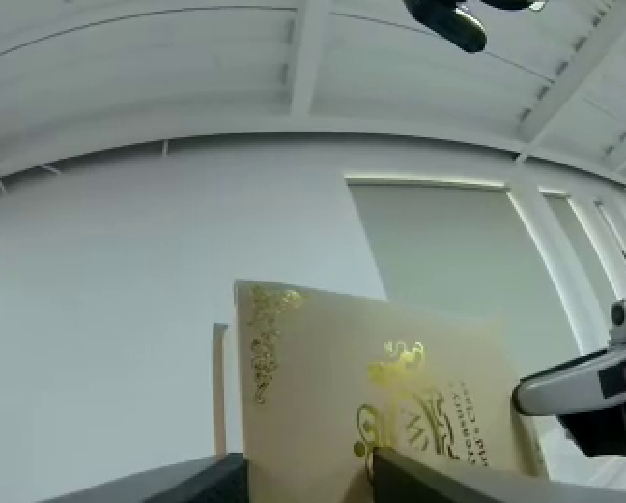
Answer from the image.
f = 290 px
How far does the surface at [511, 161] lie from the point of view of this shot (centimetres)? Leave out the unit.

223

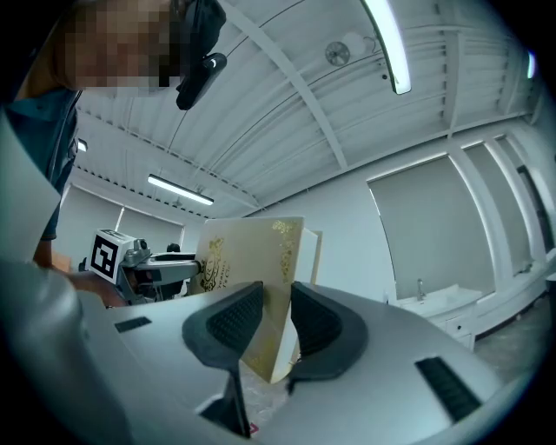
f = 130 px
How far does the surface at [286, 122] lie from the point of view of this shot (centimetres)? Leave out the unit.

137

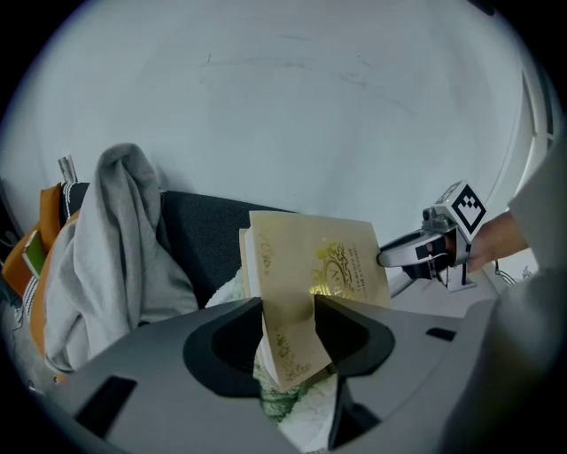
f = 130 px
How far does the sofa located at [198, 232] lie from the point of view of this shot (centimetres)? Leave out the unit.

32

